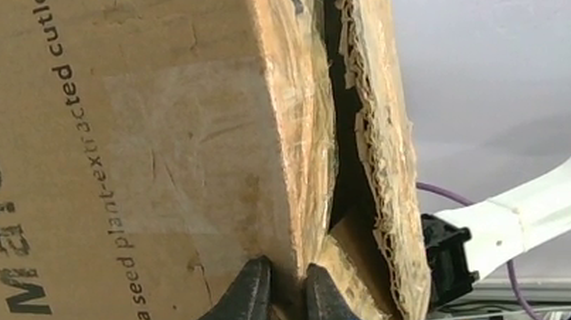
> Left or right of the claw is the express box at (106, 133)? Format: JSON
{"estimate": "left"}
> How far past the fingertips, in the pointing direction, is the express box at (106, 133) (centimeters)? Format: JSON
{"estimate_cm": 2.3}
